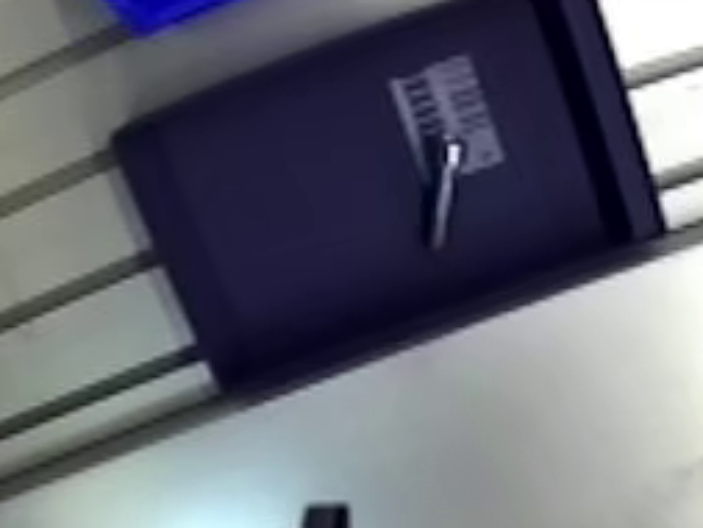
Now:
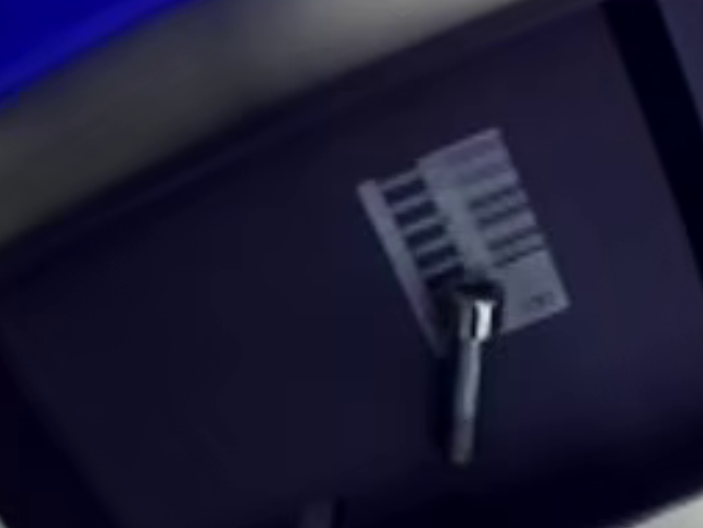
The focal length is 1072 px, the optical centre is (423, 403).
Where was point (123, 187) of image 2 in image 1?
[261, 69]
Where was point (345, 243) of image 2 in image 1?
[380, 113]
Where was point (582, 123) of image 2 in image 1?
[514, 54]
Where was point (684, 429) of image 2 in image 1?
[571, 243]
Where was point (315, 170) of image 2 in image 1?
[367, 70]
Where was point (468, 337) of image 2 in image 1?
[444, 166]
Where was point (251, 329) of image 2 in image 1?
[321, 160]
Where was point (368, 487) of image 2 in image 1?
[379, 267]
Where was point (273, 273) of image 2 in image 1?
[338, 128]
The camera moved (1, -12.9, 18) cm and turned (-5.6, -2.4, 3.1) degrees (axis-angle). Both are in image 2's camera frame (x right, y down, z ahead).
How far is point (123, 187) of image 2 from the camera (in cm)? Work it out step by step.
Match in image 1: (261, 69)
Lens distortion: too large to triangulate
Depth by eye ≈ 23.8 cm
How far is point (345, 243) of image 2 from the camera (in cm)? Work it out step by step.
Match in image 1: (380, 113)
Lens distortion: too large to triangulate
Depth by eye ≈ 25.4 cm
